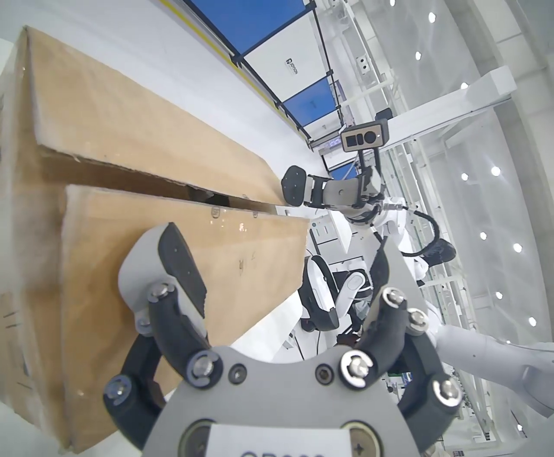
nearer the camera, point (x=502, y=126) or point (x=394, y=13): point (x=502, y=126)
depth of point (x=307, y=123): 4.44 m
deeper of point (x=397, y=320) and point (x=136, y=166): point (x=136, y=166)
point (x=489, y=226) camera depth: 5.28 m
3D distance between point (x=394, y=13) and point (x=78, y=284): 8.06 m
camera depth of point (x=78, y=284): 0.08 m
